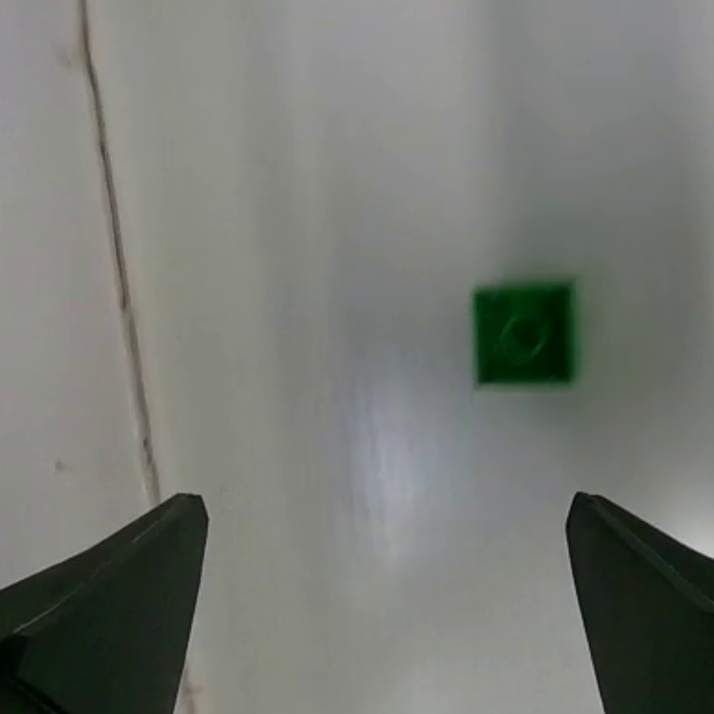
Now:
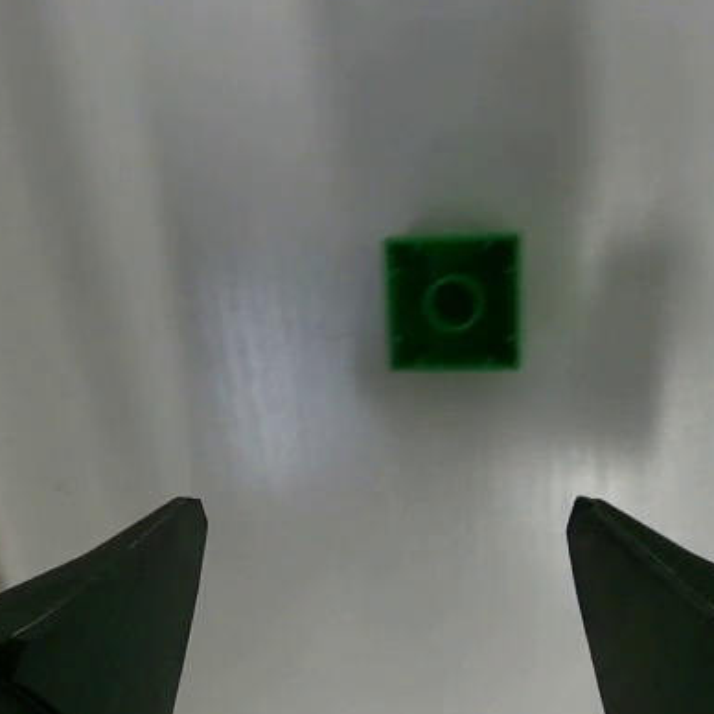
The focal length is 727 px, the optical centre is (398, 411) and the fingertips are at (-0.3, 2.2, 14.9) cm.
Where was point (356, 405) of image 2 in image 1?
[453, 421]
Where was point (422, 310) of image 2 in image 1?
[500, 342]
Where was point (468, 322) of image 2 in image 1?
[534, 351]
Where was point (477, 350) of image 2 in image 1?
[541, 371]
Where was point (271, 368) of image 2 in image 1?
[388, 393]
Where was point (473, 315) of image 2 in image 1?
[538, 345]
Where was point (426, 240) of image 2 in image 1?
[502, 289]
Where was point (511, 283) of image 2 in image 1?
[568, 319]
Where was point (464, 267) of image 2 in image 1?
[533, 309]
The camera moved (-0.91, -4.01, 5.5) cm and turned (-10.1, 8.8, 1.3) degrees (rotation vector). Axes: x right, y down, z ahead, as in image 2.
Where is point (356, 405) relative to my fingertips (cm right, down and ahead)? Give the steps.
In image 1: (453, 421)
Lens distortion: small
Without the rotation = (453, 421) rotated by (10.1, -8.8, -1.3) degrees = (340, 292)
Shift in y = 292 - 405 = -113 px
Pixels from centre = 292 - 411 = -119 px
Depth = (focal length * move down - pixels from centre * move ahead) / shift = (727 * (-4.01) - (-119) * 5.5) / (-113) = (-2915.27 - (-654.5)) / (-113) = -2260.77 / (-113) = 20.0 cm
Right of the camera = (x - centre x) * depth / focal length = (356 - 398) * 20.0 / 727 = -1.2 cm
Down from the camera = (y - centre y) * depth / focal length = (405 - 411) * 20.0 / 727 = -0.2 cm
Offset = (right, down, depth) - fingertips = (-1.2, -0.2, 20.0) - (-0.3, 2.2, 14.9) = (-0.9, -2.4, 5.1) cm
If I closed now, would that point be between the fingertips? no
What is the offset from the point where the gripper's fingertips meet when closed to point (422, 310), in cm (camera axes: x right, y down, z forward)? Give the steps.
In image 1: (500, 342)
Lens distortion: small
Without the rotation = (500, 342) rotated by (10.1, -8.8, -1.3) degrees = (386, 209)
Shift in y = 209 - 310 = -101 px
Pixels from centre = 209 - 411 = -202 px
Depth = (focal length * move down - pixels from centre * move ahead) / shift = (727 * (-4.01) - (-202) * 5.5) / (-101) = (-2915.27 - (-1111)) / (-101) = -1804.27 / (-101) = 17.9 cm
Right of the camera = (x - centre x) * depth / focal length = (422 - 398) * 17.9 / 727 = 0.6 cm
Down from the camera = (y - centre y) * depth / focal length = (310 - 411) * 17.9 / 727 = -2.5 cm
Offset = (right, down, depth) - fingertips = (0.6, -2.5, 17.9) - (-0.3, 2.2, 14.9) = (0.9, -4.7, 3.0) cm
If I closed now, would that point be between the fingertips? no
